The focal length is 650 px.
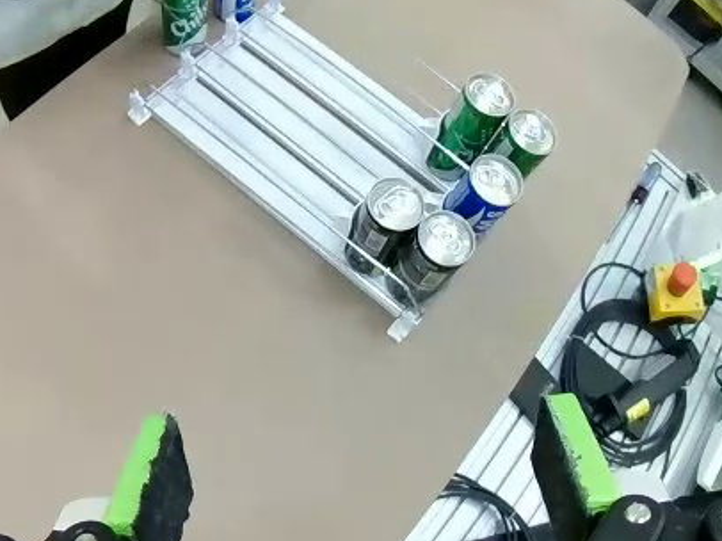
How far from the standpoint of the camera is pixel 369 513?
57.6cm

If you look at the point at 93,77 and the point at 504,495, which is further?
the point at 504,495

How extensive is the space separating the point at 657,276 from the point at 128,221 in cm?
70.2

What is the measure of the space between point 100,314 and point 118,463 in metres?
0.144

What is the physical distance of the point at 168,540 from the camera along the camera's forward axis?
128 millimetres

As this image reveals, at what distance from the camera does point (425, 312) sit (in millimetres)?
659

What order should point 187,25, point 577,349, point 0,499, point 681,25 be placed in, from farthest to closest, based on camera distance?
point 681,25 > point 577,349 > point 187,25 > point 0,499

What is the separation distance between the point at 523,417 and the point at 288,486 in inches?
14.02

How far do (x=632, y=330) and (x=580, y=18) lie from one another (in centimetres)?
46.6

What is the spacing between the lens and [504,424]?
78.7cm

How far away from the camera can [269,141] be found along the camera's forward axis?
2.237ft

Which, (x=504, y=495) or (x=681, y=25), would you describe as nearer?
(x=504, y=495)

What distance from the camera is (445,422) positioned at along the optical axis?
62.3 centimetres

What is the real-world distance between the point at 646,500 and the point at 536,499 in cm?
72.4

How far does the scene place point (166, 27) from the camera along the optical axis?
2.188 feet

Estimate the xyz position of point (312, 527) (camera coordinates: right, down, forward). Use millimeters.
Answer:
(-42, 236, 560)

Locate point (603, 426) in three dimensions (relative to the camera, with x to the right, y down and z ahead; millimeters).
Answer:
(314, 201, 777)

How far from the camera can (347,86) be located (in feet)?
2.404

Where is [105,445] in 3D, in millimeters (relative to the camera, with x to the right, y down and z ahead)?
(-230, 163, 542)

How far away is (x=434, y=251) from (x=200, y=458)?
280 millimetres

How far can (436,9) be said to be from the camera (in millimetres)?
818

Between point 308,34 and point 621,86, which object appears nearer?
point 308,34

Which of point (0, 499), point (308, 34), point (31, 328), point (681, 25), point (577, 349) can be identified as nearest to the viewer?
point (0, 499)
